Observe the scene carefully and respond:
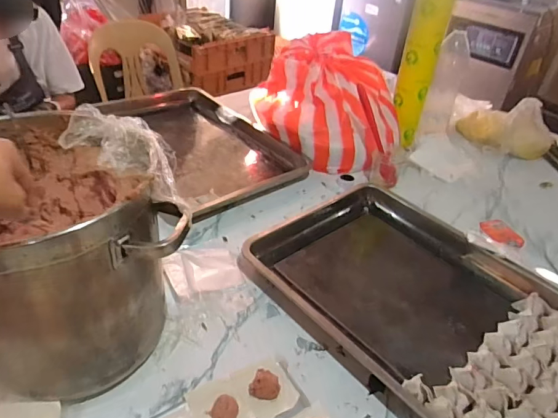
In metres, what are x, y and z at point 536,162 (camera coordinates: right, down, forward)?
(0.703, -0.126, 1.212)

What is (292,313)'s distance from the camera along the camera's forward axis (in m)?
0.725

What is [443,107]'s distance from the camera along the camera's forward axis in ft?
4.037

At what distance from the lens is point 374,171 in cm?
109.3

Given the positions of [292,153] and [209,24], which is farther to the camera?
[209,24]

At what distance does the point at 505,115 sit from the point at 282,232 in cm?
76.7

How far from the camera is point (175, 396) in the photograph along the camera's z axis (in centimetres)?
59.6

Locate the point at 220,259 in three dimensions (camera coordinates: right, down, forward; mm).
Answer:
(-115, 99, 827)

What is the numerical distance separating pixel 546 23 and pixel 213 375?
2.380 metres

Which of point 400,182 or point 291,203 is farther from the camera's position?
point 400,182

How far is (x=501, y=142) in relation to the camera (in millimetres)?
1229

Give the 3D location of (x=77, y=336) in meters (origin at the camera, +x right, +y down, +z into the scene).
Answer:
(-0.255, 0.161, 0.526)

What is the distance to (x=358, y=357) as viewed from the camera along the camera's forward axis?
64.5cm

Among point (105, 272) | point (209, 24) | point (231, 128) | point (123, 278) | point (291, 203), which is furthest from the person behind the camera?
point (209, 24)

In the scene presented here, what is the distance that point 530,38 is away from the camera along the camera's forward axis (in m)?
2.207

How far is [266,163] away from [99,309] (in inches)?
27.29

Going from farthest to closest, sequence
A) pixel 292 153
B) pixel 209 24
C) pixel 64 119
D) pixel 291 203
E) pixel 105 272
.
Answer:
pixel 209 24
pixel 292 153
pixel 291 203
pixel 64 119
pixel 105 272

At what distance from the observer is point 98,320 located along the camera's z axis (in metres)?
0.530

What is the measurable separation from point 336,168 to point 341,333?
0.523 meters

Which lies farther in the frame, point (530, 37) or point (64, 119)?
point (530, 37)

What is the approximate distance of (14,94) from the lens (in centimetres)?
112.3

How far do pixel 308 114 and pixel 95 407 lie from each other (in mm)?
808

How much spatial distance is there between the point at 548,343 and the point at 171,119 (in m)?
1.313
